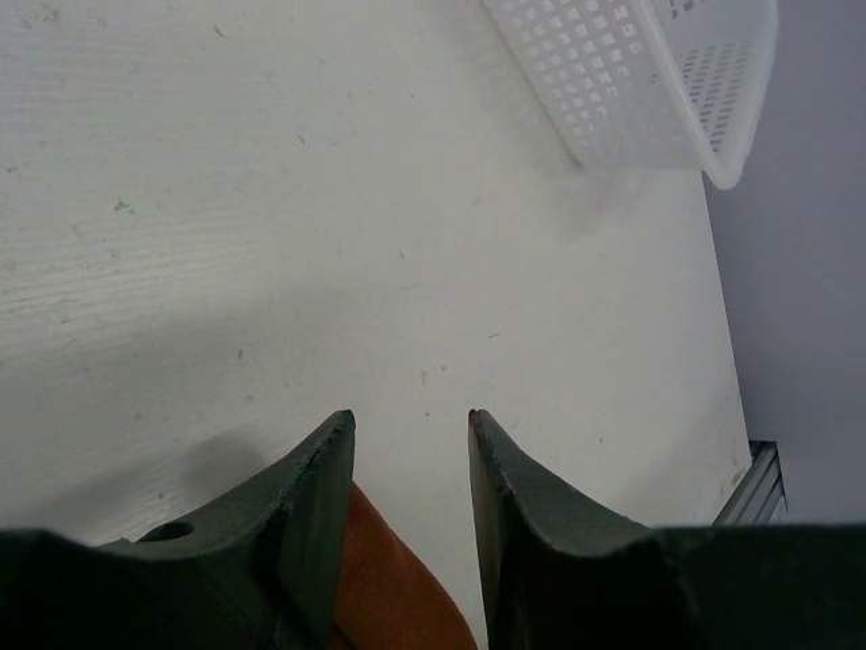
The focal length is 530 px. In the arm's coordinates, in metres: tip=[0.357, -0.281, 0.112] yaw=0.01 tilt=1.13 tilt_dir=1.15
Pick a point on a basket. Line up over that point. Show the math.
Basket: at (644, 81)
Going straight down, the gripper lands at: (262, 408)
Error right in the image ≈ 0.187 m
Error up in the image ≈ 0.187 m
Image right, in the arm's axes = (cos(yaw), sin(yaw)) = (cos(0.01), sin(0.01)) = (1.000, 0.010)
Image up, in the arm's axes = (-sin(yaw), cos(yaw)) = (-0.010, 1.000)
Move = error right × image right + error up × image up = 0.187 × (1.000, 0.010) + 0.187 × (-0.010, 1.000) = (0.185, 0.189) m
New position = tip + move = (0.357, -0.281) + (0.185, 0.189) = (0.542, -0.092) m
Length of the move = √(0.185² + 0.189²) = 0.264 m
Lined up already (within 0.02 m)? 0.264 ≥ 0.02, so no
